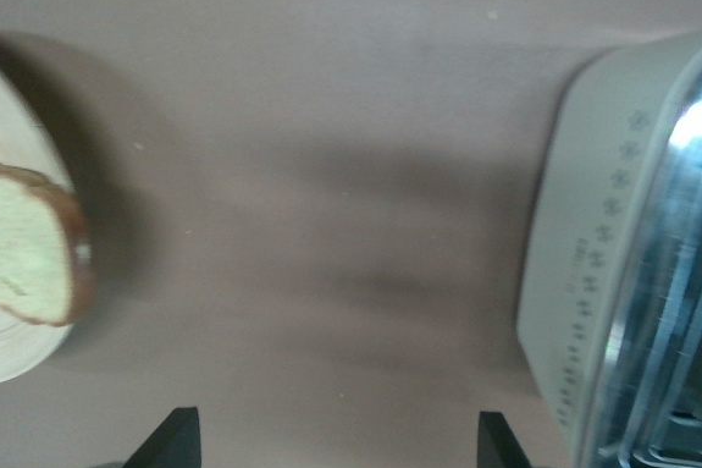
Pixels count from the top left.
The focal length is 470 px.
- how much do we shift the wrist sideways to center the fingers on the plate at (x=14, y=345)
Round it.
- Something like 31 cm to the left.
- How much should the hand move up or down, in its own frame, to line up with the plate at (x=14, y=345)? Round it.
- Move the gripper 6 cm down.
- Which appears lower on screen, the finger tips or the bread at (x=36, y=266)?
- The finger tips are lower in the photo.
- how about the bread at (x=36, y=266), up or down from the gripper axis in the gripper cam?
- I'd say up.
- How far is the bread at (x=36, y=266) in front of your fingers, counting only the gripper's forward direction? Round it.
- That'd be 20 cm.
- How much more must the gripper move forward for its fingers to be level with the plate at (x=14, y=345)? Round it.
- The plate at (x=14, y=345) is 26 cm ahead.
